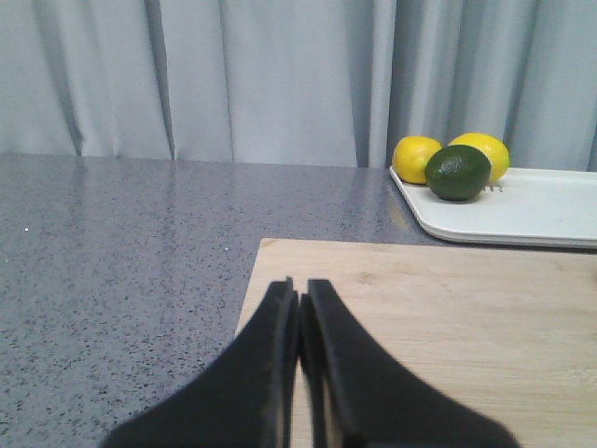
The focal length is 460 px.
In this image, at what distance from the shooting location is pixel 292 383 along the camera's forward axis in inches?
3.77

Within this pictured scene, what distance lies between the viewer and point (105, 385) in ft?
0.775

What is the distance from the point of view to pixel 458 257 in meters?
0.367

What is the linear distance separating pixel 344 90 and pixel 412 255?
1.196ft

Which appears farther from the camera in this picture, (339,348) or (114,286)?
(114,286)

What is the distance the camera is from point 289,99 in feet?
2.197

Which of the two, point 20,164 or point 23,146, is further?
point 23,146

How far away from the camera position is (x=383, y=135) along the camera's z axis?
697 millimetres

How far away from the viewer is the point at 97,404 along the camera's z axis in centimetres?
22.4

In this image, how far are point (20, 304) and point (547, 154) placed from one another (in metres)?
0.718

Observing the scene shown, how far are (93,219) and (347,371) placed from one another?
437 millimetres

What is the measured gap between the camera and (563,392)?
0.224 meters

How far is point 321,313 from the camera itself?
0.098 metres

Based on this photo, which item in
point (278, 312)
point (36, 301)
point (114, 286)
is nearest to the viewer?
point (278, 312)

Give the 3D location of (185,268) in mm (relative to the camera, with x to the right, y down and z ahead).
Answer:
(-90, 51, 363)

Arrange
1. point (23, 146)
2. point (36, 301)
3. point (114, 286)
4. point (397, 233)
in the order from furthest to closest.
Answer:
point (23, 146) > point (397, 233) > point (114, 286) > point (36, 301)

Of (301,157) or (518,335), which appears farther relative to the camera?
(301,157)

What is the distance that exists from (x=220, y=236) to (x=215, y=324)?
0.145m

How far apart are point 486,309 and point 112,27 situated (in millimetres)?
585

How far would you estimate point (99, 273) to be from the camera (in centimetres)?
35.0

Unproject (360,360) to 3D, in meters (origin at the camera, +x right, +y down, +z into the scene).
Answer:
(0.010, 0.027, 0.078)

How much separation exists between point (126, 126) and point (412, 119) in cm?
43.0

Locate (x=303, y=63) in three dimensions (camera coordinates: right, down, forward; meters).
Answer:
(0.006, -0.198, 0.653)
